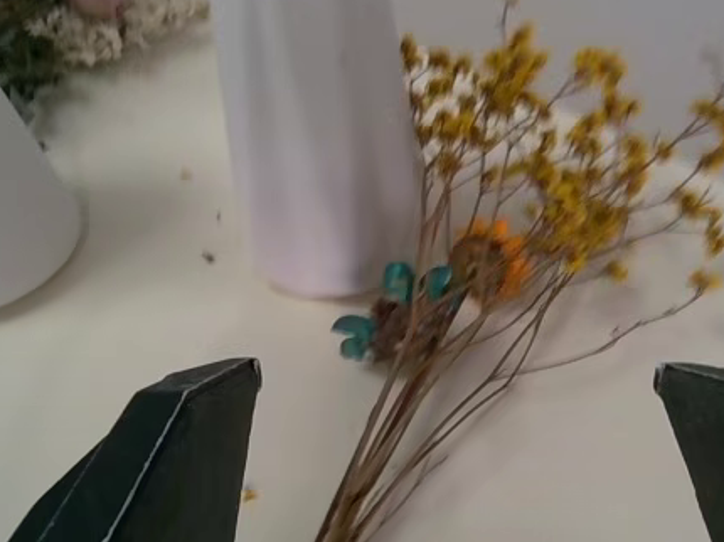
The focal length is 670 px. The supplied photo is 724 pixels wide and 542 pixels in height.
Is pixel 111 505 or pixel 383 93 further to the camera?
pixel 383 93

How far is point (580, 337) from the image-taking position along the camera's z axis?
0.841 ft

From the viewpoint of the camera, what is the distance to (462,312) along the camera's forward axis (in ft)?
0.86

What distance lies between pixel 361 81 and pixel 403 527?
5.77 inches

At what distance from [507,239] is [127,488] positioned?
206 millimetres

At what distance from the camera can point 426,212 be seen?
27.7cm

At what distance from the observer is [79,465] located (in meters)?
0.07

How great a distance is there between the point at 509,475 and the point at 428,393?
0.04m

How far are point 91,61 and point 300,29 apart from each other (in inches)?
10.28

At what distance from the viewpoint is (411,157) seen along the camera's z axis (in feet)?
0.83

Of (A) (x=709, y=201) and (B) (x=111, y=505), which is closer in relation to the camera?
(B) (x=111, y=505)

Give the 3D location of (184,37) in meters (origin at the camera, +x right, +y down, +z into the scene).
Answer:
(-0.114, -0.150, 0.441)

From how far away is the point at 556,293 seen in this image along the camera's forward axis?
26.0cm

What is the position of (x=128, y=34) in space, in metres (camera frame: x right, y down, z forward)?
(-0.142, -0.144, 0.421)

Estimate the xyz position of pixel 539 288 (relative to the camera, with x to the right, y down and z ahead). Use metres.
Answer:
(0.074, 0.008, 0.271)

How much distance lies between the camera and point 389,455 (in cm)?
22.4

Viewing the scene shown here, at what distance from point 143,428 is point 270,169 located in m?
0.17

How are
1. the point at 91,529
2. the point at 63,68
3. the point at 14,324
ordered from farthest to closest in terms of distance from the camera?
1. the point at 63,68
2. the point at 14,324
3. the point at 91,529

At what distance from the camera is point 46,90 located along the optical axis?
406 millimetres

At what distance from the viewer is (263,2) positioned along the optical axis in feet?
0.64

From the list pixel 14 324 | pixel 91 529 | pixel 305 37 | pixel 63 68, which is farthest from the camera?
pixel 63 68

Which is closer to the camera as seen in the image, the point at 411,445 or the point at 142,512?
the point at 142,512
